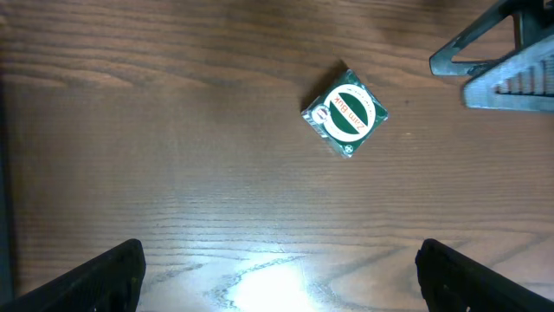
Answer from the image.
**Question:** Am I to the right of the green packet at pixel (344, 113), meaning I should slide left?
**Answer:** Nope.

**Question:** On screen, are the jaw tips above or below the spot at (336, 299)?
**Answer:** The jaw tips appear above the spot at (336, 299) in the photo.

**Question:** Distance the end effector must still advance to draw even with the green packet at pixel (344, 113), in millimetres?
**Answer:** The approach depth from the fingertips to the green packet at pixel (344, 113) is about 196 millimetres.

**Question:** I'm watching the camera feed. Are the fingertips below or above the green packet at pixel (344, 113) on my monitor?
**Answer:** In the image, the fingertips are below the green packet at pixel (344, 113).

